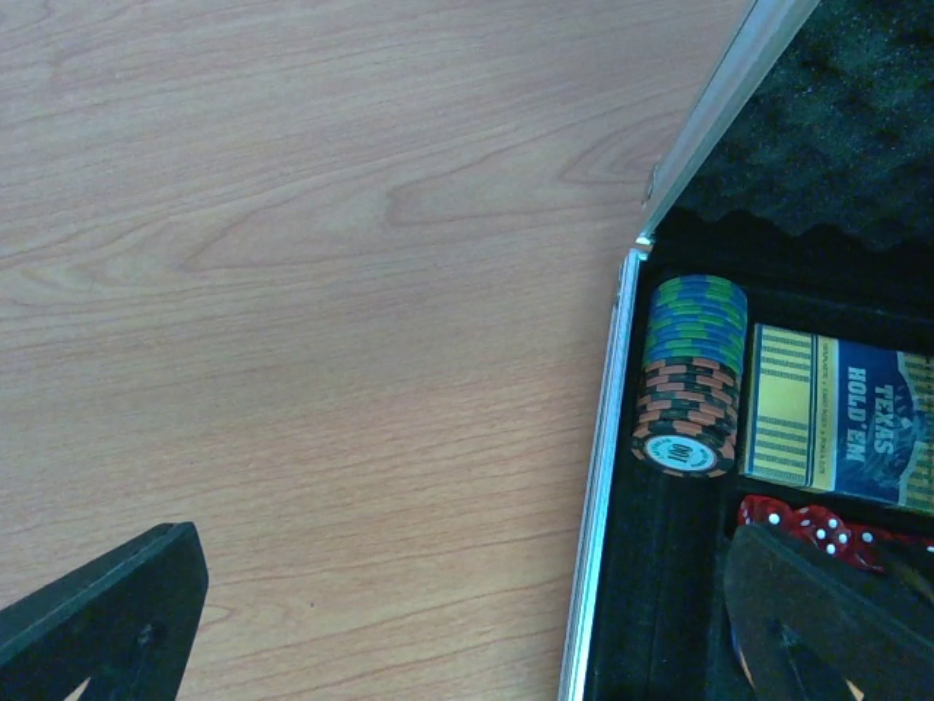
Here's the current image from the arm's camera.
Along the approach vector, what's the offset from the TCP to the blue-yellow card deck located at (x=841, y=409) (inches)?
5.0 inches.
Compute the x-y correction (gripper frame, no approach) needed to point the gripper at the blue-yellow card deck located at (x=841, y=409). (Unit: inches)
6.0 inches to the right, then 1.8 inches down.
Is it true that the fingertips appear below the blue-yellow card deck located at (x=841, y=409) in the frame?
Yes.
